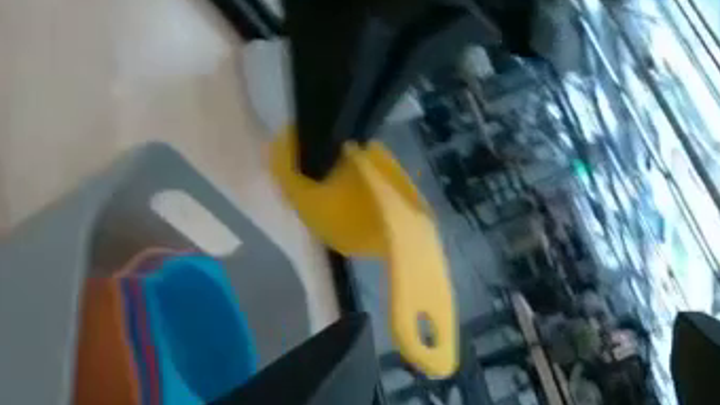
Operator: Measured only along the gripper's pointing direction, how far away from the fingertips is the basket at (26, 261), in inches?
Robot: I'd say 5.9 inches.
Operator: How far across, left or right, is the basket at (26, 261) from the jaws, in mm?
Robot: Roughly 180 millimetres to the left.
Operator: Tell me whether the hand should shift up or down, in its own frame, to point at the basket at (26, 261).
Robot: Shift down.
